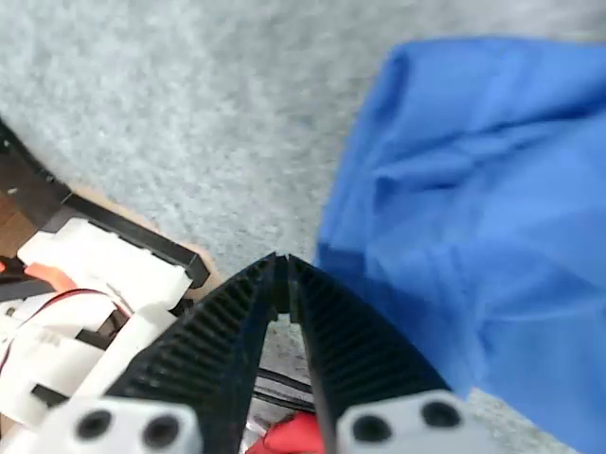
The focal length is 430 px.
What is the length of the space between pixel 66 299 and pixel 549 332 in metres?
0.18

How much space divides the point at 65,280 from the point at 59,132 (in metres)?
0.07

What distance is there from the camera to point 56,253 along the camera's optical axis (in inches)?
7.18

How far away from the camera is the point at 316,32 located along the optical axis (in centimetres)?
8.7

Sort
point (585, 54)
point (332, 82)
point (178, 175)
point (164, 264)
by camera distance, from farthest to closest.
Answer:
point (164, 264)
point (178, 175)
point (332, 82)
point (585, 54)

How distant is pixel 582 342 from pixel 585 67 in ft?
0.26

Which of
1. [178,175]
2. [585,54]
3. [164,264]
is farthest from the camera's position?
[164,264]

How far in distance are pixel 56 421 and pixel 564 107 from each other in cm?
10.7

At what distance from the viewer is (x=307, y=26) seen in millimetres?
86

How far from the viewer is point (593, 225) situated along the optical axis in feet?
0.30

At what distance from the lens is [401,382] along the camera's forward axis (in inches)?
3.32

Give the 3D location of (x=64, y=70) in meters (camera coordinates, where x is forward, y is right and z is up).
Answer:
(0.123, -0.066, 0.043)

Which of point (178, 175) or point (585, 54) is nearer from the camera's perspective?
point (585, 54)

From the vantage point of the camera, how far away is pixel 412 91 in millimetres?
88

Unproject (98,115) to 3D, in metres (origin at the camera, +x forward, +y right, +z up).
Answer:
(0.131, -0.061, 0.032)

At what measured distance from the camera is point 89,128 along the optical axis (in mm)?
137

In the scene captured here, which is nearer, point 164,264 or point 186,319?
point 186,319

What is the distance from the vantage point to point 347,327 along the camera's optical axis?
0.10m

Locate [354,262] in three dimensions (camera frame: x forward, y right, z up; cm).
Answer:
(12.9, 1.7, -1.3)

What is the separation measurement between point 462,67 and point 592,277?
5.9 centimetres

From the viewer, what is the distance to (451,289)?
0.389ft

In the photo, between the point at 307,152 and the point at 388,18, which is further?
the point at 307,152

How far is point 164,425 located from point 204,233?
0.283 feet
